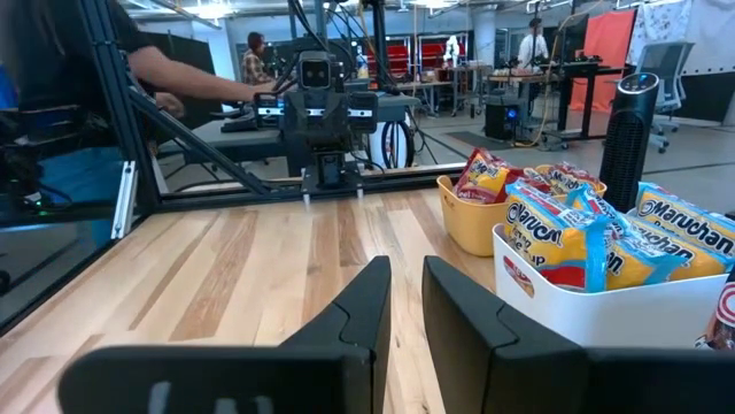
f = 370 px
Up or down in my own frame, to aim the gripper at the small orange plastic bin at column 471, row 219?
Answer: down
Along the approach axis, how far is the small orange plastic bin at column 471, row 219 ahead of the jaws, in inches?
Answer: 13.4
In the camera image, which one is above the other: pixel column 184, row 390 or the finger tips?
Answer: the finger tips
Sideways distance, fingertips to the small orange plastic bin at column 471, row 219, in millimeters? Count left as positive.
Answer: -115
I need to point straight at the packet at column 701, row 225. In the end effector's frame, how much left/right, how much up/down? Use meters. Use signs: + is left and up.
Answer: [-0.228, -0.049]
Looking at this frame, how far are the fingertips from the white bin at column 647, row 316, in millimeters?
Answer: 255
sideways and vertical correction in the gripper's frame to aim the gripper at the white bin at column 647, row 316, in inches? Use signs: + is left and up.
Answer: [-7.5, -4.4]
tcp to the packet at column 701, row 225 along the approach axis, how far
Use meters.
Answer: 0.151
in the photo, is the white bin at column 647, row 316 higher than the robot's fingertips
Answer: no
